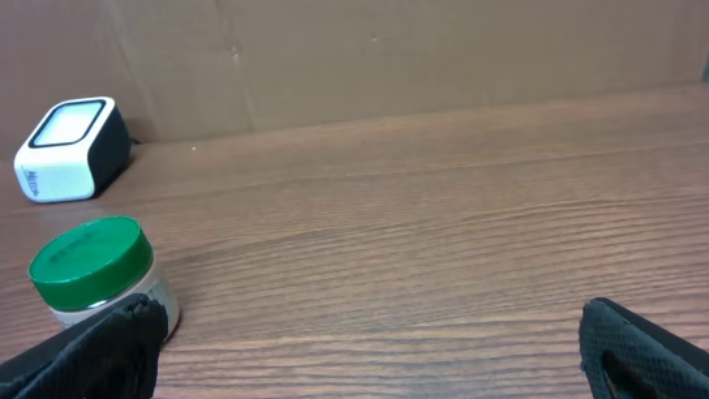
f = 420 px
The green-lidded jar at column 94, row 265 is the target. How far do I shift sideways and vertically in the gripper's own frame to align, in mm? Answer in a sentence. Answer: The sideways and vertical offset from the gripper's axis to the green-lidded jar at column 94, row 265 is 178 mm to the left and 94 mm down.
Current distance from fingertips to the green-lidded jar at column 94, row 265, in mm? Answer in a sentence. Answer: The Euclidean distance from the gripper fingertips to the green-lidded jar at column 94, row 265 is 244 mm.
